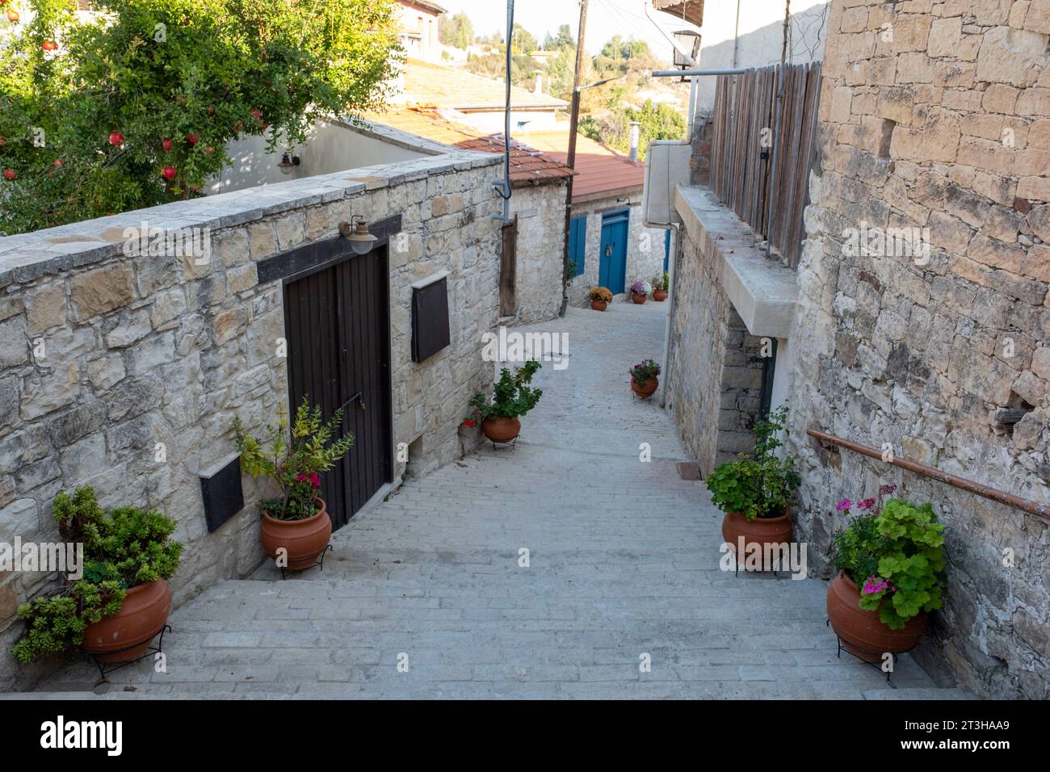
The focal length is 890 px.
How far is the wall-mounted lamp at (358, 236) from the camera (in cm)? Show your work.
Edge pixels: (342, 221), (367, 253)
Real size ≈ 26.5 cm
Apparent size = √((367 − 342)² + (253 − 221)²) = 41 px
Distance = focal length × real size ÷ apparent size = 890 × 26.5 ÷ 41 = 575.2 cm
